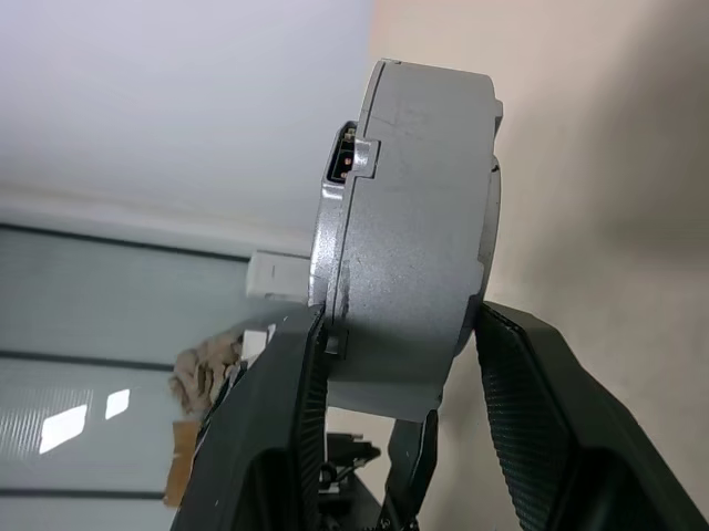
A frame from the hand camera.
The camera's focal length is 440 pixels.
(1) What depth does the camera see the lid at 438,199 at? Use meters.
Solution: 0.088
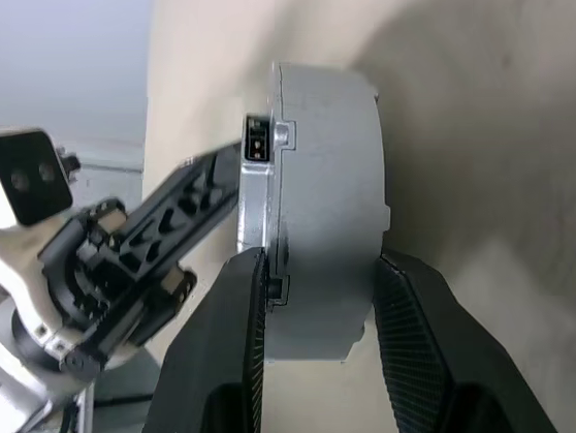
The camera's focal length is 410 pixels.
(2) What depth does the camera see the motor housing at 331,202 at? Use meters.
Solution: 0.091
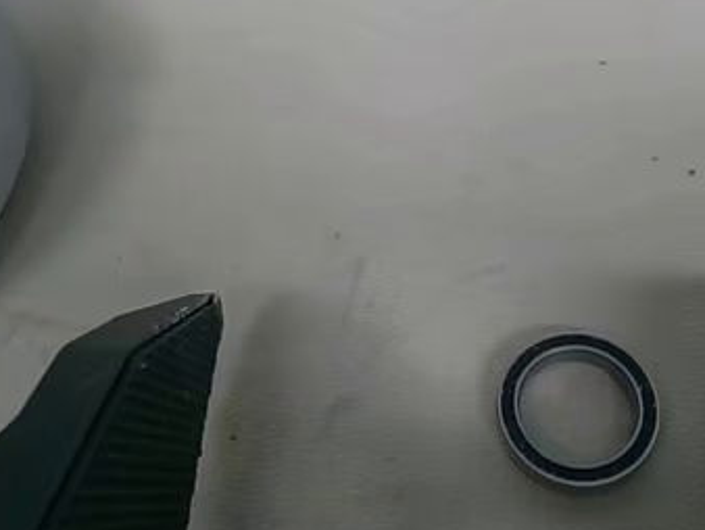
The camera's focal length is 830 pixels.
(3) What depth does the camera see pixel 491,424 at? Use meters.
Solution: 0.103
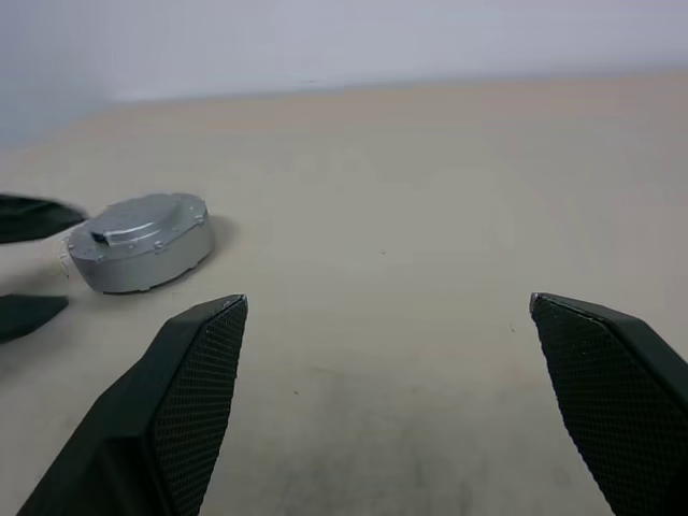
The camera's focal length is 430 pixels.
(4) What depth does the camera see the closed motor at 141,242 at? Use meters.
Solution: 0.249
